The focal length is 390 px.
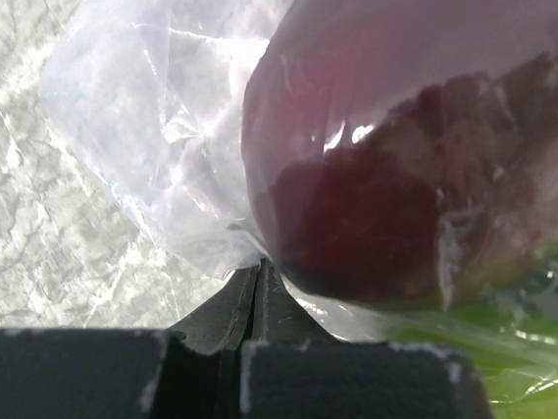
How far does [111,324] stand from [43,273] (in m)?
0.041

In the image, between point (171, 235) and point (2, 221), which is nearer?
point (171, 235)

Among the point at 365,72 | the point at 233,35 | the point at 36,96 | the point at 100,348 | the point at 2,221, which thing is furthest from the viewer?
the point at 2,221

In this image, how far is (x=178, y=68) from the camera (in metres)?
0.132

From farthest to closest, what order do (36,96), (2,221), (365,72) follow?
(2,221)
(36,96)
(365,72)

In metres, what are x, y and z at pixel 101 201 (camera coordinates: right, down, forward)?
(-0.075, -0.003, 0.161)

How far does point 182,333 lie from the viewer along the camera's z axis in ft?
0.246

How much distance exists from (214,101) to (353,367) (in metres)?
0.118

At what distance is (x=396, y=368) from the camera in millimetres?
32

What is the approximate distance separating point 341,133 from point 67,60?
0.113 m

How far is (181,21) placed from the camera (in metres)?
0.126

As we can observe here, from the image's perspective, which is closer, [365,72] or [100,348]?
[100,348]

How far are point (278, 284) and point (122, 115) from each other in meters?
0.087

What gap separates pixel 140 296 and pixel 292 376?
16.1 cm

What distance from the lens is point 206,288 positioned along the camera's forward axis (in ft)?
0.540

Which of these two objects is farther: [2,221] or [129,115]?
[2,221]

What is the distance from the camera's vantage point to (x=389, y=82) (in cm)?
8.5

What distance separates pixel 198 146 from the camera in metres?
0.140

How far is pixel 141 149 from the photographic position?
147 millimetres

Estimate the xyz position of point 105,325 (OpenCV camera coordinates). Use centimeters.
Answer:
(-8.7, 5.8, 18.8)

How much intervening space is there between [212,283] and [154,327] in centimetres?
4.9

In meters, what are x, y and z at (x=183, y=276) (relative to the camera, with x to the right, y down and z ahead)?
(-0.041, 0.029, 0.165)

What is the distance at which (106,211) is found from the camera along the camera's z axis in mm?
162
